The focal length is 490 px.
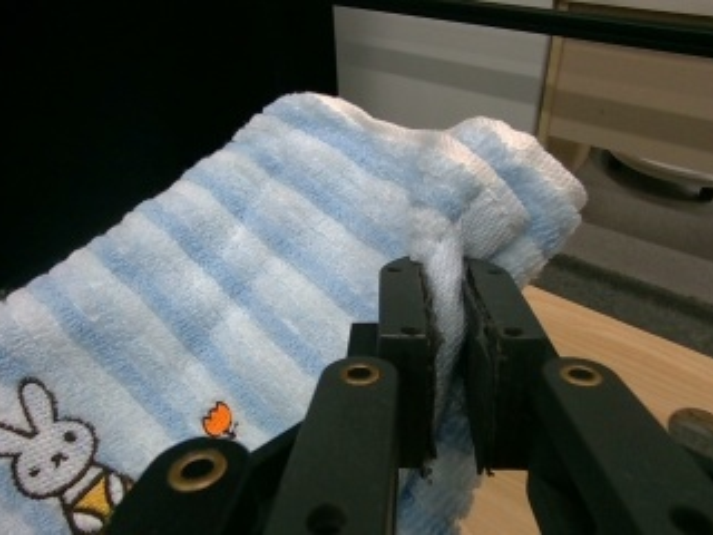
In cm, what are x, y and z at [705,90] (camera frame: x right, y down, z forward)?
(80.5, -41.0, 104.4)

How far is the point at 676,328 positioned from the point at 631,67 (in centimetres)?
66.1

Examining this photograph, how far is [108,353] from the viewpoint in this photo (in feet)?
0.39

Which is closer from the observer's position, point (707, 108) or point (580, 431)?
point (580, 431)

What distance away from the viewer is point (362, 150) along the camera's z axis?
149 millimetres

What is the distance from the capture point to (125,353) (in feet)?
0.40

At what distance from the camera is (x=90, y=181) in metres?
1.33

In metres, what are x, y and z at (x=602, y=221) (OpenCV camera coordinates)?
(0.805, -0.150, 1.516)

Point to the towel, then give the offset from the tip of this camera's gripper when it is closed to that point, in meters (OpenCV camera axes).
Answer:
(261,279), offset (-0.044, -0.003, 0.023)

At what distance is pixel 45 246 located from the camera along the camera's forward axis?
1348 mm

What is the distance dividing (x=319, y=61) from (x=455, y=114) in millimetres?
433

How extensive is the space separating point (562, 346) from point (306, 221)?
0.34 m

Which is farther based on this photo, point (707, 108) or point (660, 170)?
point (660, 170)

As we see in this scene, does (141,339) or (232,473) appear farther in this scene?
(141,339)

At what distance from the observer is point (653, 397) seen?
36.5 cm

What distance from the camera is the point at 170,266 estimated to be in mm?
135

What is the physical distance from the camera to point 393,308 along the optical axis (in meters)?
0.09

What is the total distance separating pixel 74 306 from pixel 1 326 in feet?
0.05
